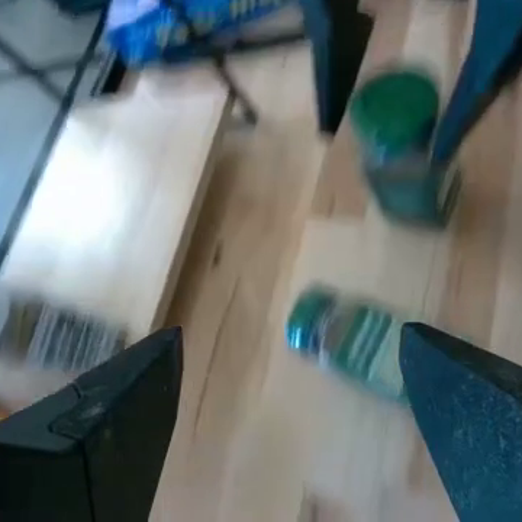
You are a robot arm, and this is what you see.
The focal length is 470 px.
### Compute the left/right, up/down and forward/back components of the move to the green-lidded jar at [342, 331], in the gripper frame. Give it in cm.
4.5 centimeters right, then 6.9 centimeters down, then 13.8 centimeters forward

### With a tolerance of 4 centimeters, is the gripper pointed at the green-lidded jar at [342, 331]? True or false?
False

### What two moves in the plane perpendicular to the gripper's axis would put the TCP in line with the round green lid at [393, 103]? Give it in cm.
5.5 centimeters right, then 5.2 centimeters up

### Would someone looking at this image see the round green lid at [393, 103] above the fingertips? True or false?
True

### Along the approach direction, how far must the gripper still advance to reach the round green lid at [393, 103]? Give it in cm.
12.0 centimeters

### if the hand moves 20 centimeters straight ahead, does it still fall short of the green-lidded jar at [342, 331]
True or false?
False

